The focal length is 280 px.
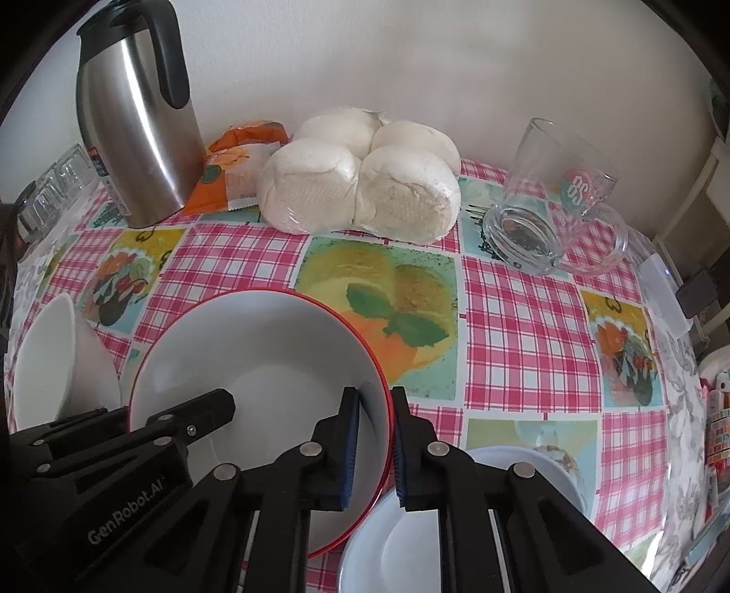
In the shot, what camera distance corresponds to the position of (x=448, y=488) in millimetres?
61

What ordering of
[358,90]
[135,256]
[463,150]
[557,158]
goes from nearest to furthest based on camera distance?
[557,158] → [135,256] → [358,90] → [463,150]

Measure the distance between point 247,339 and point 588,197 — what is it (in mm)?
234

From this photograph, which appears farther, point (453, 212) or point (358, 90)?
point (358, 90)

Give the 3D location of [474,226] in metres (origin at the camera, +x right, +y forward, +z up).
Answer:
(0.097, 0.237, 0.089)

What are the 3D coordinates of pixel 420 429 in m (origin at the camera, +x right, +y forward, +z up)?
(0.018, 0.092, -0.038)

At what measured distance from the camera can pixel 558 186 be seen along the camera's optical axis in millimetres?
147

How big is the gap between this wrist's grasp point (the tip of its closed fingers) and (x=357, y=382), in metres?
0.02

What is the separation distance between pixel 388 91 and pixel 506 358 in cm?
33.4

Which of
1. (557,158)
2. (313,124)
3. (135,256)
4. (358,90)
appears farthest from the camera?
(358,90)

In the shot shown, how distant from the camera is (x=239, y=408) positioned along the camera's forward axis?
0.459ft

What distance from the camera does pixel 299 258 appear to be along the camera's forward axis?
200 mm

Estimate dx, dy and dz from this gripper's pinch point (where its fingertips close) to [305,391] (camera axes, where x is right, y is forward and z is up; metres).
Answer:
(-0.036, 0.015, -0.001)

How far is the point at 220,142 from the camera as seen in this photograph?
0.23 meters

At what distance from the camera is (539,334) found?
0.594 ft

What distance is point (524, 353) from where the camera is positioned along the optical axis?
173 millimetres

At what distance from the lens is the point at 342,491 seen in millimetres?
66

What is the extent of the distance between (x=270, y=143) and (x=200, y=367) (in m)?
0.24

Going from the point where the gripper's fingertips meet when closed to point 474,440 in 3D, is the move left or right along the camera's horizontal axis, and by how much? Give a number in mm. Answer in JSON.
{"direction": "right", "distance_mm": 61}

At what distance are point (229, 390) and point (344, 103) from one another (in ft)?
1.17

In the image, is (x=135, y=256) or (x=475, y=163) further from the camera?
(x=475, y=163)

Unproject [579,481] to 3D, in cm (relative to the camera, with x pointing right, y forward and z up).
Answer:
(14.7, 13.1, -11.2)

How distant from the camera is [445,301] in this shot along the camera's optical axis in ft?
0.62

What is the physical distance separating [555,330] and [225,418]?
23.2 centimetres

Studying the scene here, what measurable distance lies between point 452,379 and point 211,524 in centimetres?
14.9

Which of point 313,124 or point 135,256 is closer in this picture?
point 313,124

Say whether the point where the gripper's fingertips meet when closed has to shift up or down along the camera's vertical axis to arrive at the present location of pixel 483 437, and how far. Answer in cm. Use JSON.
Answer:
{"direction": "down", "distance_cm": 3.3}
